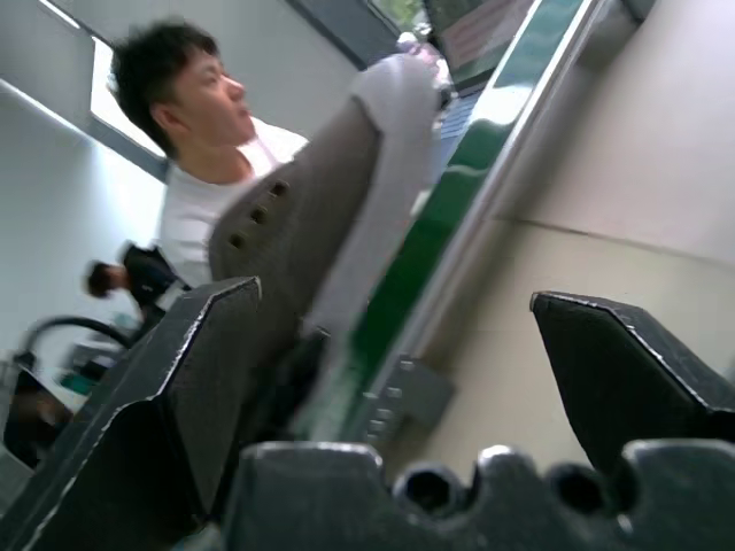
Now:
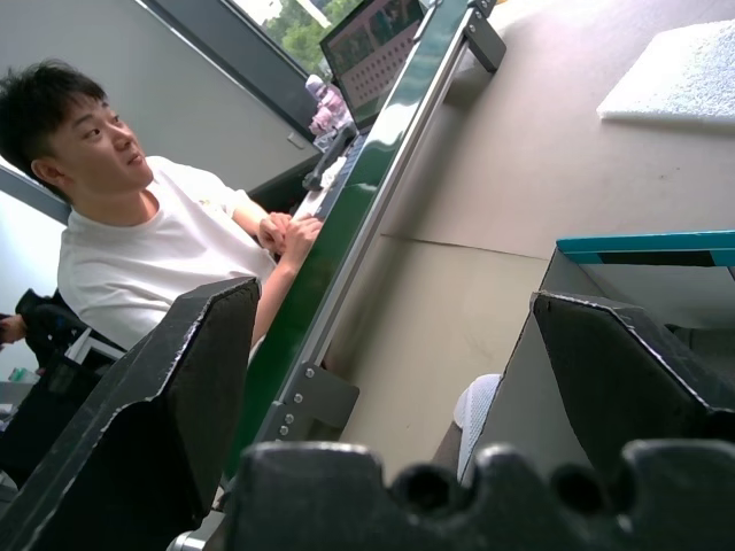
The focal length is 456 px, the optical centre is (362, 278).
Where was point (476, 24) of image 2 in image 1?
out of view
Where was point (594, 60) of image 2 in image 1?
out of view
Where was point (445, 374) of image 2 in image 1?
hidden
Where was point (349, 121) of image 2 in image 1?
[446, 83]
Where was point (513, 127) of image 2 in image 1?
[667, 92]
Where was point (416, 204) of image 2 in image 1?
[531, 181]
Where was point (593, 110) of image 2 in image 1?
out of view
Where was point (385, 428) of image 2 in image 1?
[487, 436]
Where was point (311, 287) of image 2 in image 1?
[411, 270]
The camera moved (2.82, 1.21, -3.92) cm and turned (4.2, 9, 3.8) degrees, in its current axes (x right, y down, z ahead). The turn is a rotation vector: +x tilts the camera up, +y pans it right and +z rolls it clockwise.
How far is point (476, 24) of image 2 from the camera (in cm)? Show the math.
In image 1: out of view, so can't triangulate
Depth by eye ≈ 51.3 cm
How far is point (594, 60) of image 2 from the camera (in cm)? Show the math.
In image 1: out of view, so can't triangulate
Depth by eye ≈ 41.7 cm
